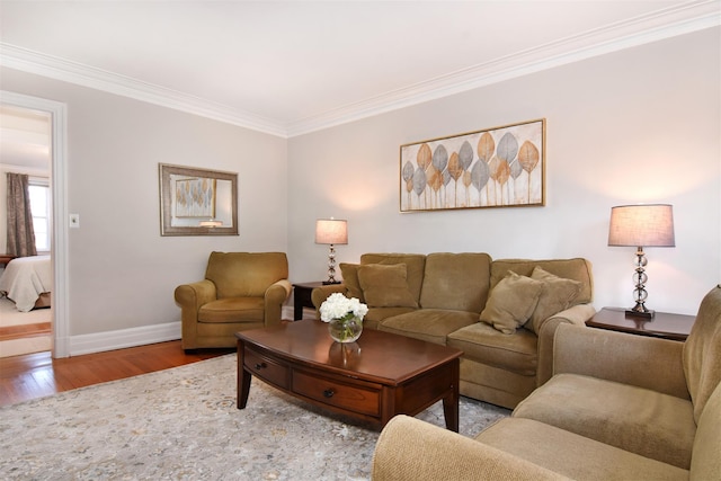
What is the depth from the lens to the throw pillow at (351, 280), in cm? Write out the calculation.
Edge pixels: (356, 263), (361, 301)
Physical size parallel to the image plane ~ 34.9 cm
Apparent size = sqrt((361 - 356)**2 + (301 - 263)**2) = 38 px
Focal length ~ 390 px
Distance from the camera = focal length * physical size / apparent size = 390 * 34.9 / 38 = 358.2 cm
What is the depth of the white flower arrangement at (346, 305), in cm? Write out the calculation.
Edge pixels: (318, 309), (367, 306)
Physical size parallel to the image plane ~ 25.8 cm
Apparent size = sqrt((367 - 318)**2 + (309 - 306)**2) = 49 px
Distance from the camera = focal length * physical size / apparent size = 390 * 25.8 / 49 = 205.3 cm
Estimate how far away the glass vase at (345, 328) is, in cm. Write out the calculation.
Edge pixels: (328, 329), (362, 329)
Physical size parallel to the image plane ~ 18.8 cm
Apparent size = 362 - 328 = 34 px
Distance from the camera = focal length * physical size / apparent size = 390 * 18.8 / 34 = 215.6 cm
